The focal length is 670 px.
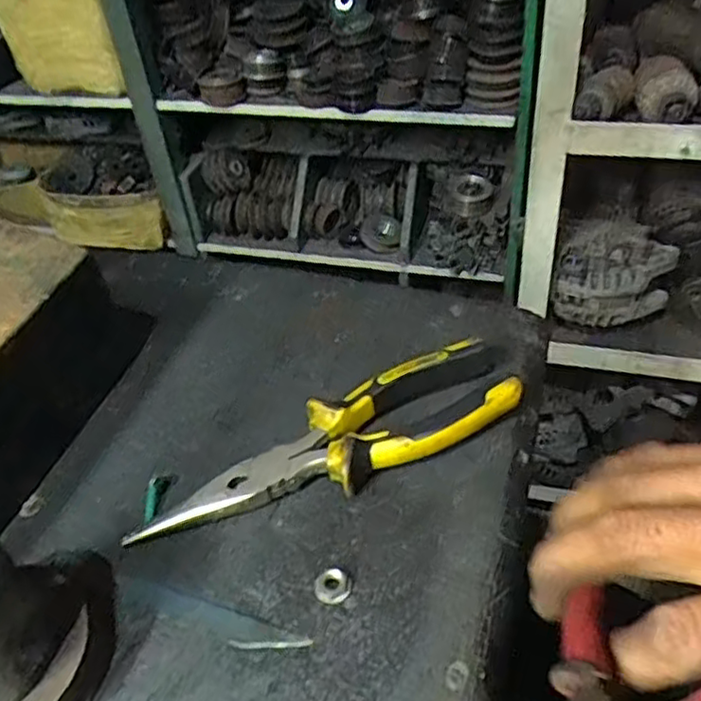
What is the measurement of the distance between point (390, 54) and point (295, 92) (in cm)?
19.1

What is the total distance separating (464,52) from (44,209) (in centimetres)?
89.7

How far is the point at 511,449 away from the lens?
33.4 centimetres

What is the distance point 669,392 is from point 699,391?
4.1 centimetres

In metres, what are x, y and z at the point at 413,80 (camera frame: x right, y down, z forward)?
(0.100, -0.427, 1.064)

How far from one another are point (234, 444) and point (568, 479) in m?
0.951

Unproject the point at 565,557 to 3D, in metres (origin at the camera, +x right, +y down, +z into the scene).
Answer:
(0.074, 0.072, 0.232)

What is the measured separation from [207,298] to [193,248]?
38.56 inches

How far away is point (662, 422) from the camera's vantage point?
1.072 m

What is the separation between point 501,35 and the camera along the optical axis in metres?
0.960

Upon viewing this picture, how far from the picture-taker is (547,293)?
93.6 cm

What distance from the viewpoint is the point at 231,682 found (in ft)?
0.861

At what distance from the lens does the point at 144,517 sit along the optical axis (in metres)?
0.316

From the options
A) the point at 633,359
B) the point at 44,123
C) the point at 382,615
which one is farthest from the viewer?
the point at 44,123

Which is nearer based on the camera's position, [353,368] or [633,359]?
[353,368]

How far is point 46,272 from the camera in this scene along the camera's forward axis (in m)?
0.337

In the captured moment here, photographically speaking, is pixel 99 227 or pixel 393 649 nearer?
pixel 393 649

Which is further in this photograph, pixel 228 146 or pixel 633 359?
pixel 228 146

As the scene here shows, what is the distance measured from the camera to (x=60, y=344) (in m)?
0.339

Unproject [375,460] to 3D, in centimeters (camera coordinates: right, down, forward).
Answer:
(1.2, 5.2, 31.6)

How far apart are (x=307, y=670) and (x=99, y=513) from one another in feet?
0.421

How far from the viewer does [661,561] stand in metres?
0.215

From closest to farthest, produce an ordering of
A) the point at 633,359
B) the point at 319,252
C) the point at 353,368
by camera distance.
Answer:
the point at 353,368 → the point at 633,359 → the point at 319,252
